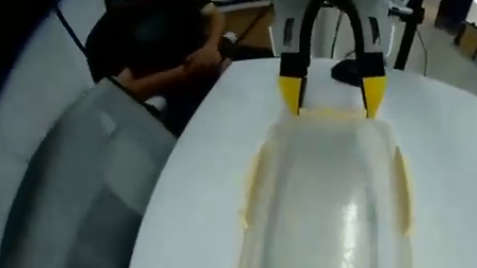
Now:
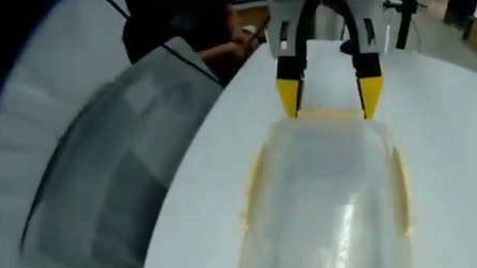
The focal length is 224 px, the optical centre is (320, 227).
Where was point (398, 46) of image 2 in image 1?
[397, 64]
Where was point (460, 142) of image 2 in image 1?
out of view
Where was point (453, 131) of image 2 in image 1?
out of view
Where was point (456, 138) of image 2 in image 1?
out of view
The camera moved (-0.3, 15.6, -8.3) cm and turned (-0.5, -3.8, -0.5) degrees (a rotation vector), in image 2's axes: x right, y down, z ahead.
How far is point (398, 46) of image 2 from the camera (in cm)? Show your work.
Same point in image 1: (397, 64)
Lens distortion: too large to triangulate
Estimated depth ≈ 62.3 cm
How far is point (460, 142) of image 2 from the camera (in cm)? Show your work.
Same point in image 1: out of view, so can't triangulate
Estimated depth ≈ 30.0 cm
